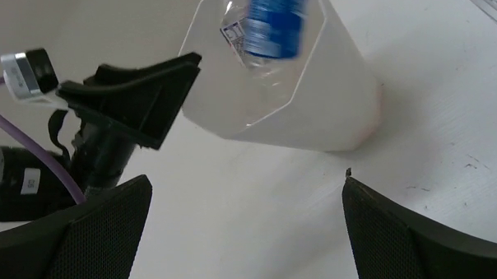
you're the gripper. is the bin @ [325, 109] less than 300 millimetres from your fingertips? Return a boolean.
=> True
